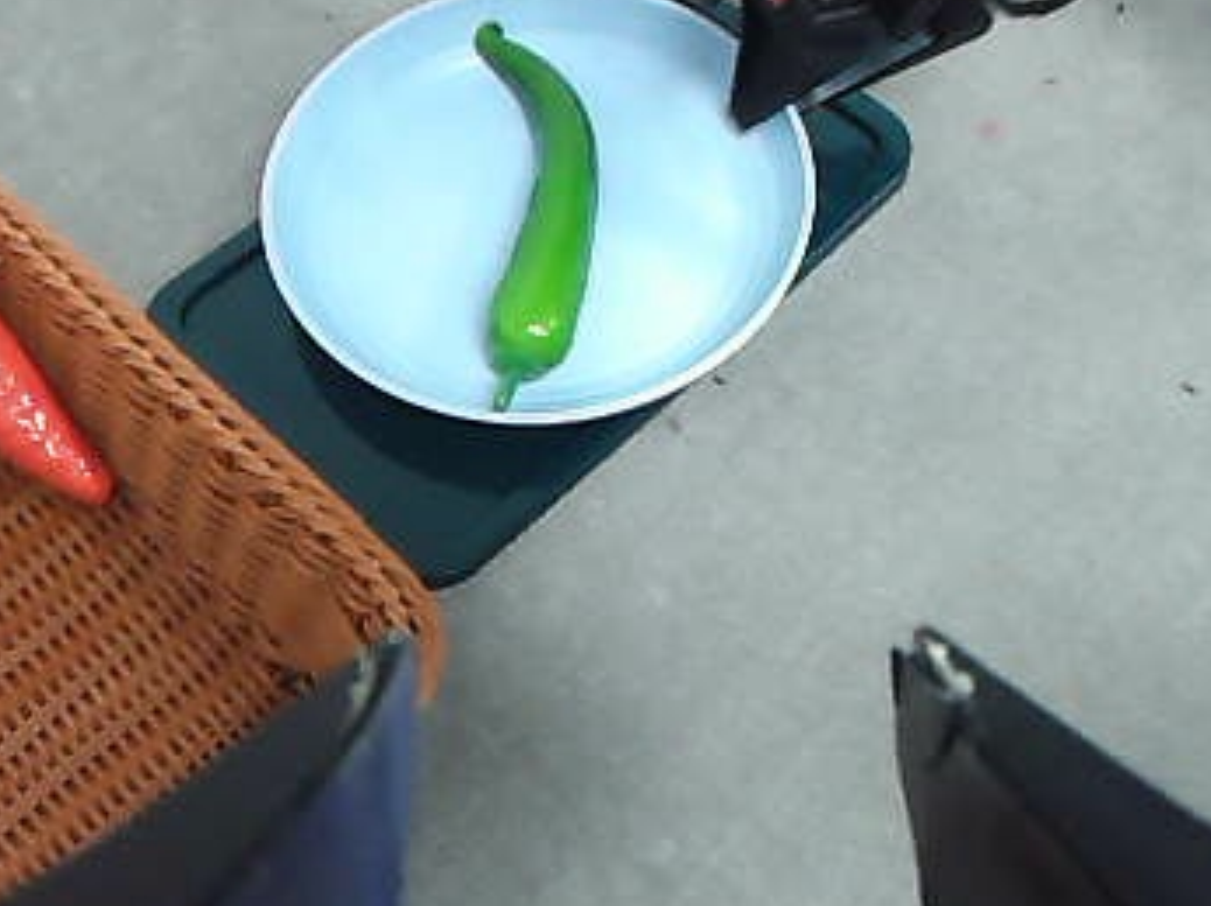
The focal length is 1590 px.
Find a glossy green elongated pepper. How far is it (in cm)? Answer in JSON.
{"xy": [544, 285], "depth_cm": 55.6}
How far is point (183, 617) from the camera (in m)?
0.503
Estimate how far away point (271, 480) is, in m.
0.470
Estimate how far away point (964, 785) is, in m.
0.109
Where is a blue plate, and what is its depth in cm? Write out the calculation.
Position in the image: (397, 187)
Opposite edges: (260, 201), (813, 201)
Apparent size = 813 - 260 = 553 px
True size ≈ 20.3 cm
Distance = focal length * true size / apparent size = 1590 * 20.3 / 553 = 58.4 cm
